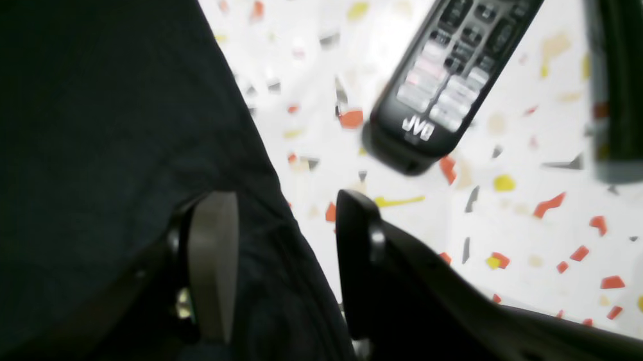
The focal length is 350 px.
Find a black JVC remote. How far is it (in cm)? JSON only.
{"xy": [470, 33], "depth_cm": 17.4}
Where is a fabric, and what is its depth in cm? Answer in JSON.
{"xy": [77, 121], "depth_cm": 20.1}
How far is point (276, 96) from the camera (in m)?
0.19
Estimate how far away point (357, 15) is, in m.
0.19
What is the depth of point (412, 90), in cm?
17.7
